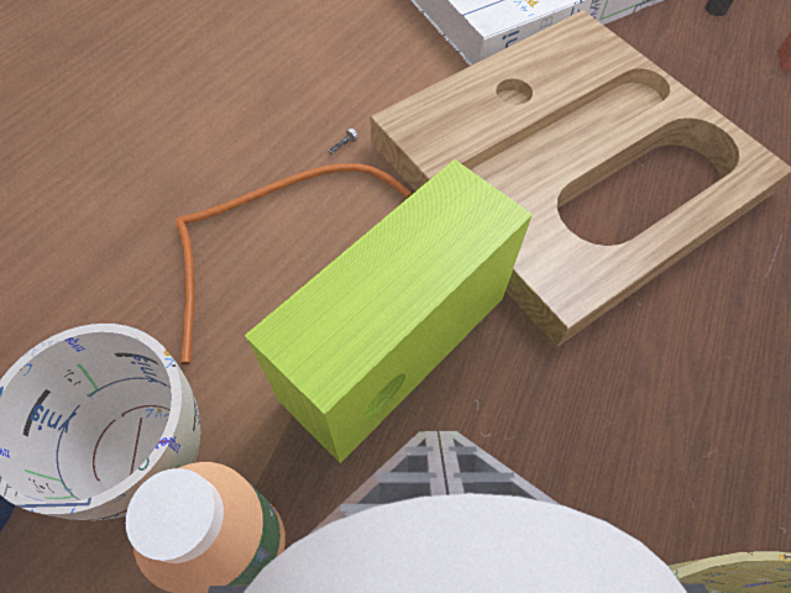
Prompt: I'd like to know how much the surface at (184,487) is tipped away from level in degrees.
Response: 0

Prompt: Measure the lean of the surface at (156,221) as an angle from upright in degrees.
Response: 90

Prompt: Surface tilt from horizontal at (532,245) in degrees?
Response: 0

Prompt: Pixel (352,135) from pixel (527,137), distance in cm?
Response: 12

